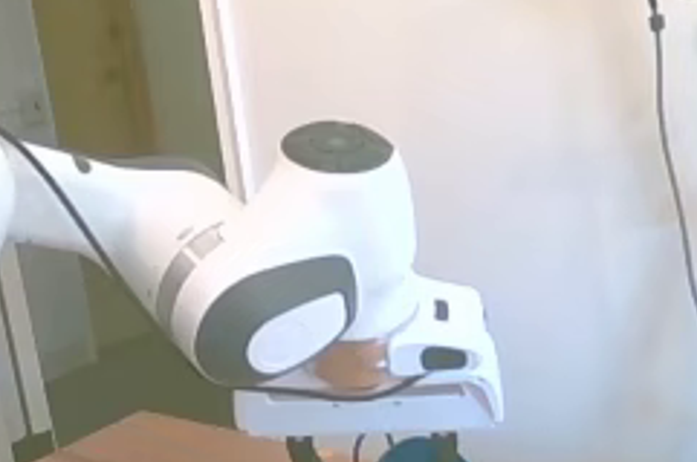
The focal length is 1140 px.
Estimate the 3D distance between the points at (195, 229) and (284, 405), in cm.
18.9
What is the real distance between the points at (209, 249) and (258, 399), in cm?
18.5
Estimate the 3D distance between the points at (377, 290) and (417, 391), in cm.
12.1
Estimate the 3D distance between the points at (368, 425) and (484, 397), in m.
0.090
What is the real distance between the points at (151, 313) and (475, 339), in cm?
22.0
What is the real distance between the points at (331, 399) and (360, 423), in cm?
3.1
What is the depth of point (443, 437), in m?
0.850
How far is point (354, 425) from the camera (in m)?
0.838
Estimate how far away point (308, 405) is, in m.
0.828
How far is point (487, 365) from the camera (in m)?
0.786
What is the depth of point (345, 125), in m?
0.709
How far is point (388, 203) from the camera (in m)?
0.692
